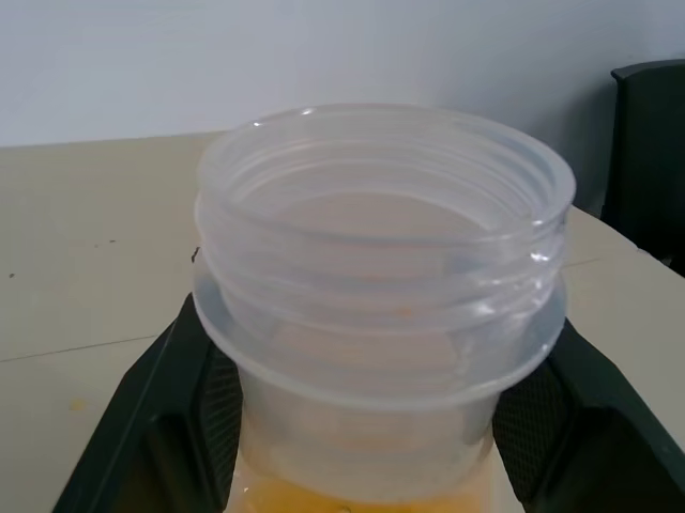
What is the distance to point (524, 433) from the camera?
6.9 centimetres

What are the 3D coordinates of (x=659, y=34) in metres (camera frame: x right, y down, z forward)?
(0.611, -0.418, 0.790)

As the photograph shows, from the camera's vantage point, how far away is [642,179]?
0.779m

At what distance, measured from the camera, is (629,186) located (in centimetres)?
77.8

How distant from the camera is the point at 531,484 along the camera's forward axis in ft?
0.222

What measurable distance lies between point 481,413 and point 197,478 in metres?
0.045

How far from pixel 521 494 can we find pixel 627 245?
40.2cm

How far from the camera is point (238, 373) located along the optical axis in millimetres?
68

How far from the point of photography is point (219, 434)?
65mm

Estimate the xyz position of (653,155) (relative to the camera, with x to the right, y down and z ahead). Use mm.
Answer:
(585, -185, 770)

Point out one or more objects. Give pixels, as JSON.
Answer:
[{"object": "translucent bottle", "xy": [379, 311]}]

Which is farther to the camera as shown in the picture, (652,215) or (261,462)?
(652,215)

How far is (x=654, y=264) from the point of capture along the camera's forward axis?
1.167ft

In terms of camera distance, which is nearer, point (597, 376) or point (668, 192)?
point (597, 376)

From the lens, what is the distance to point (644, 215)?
79.3 centimetres

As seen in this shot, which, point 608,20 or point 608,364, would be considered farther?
point 608,20

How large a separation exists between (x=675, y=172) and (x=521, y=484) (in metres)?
0.945

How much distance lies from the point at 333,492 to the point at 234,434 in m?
0.021
